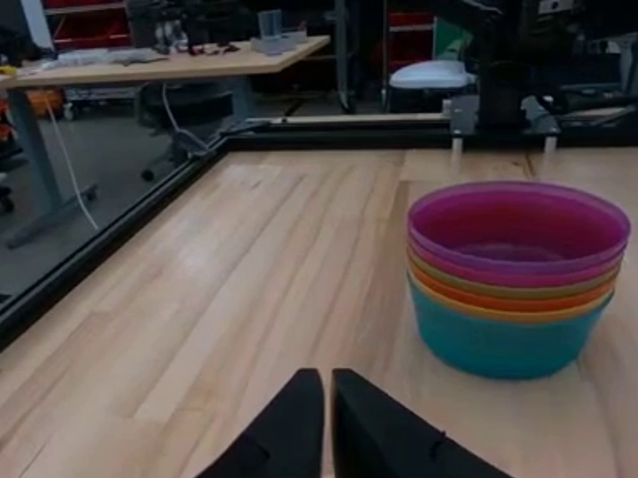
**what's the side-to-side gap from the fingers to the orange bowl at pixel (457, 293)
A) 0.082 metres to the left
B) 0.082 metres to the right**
B) 0.082 metres to the right

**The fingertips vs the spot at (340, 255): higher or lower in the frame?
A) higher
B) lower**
B) lower

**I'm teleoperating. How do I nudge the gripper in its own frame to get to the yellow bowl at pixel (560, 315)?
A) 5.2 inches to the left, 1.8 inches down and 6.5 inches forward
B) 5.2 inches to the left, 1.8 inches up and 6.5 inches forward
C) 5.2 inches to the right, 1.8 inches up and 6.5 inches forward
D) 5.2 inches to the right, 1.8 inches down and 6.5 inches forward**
D) 5.2 inches to the right, 1.8 inches down and 6.5 inches forward

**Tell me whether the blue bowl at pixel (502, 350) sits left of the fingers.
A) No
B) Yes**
A) No

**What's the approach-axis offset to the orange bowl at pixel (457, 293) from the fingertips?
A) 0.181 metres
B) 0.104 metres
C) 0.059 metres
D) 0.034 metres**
A) 0.181 metres

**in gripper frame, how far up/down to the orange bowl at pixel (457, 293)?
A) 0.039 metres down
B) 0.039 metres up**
A) 0.039 metres down

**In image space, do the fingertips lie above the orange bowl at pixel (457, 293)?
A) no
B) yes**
A) no

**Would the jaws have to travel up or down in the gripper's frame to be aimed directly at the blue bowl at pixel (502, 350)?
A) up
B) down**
B) down

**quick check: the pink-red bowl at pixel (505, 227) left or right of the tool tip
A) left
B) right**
B) right

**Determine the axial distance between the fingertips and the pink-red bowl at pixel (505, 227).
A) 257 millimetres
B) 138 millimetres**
A) 257 millimetres

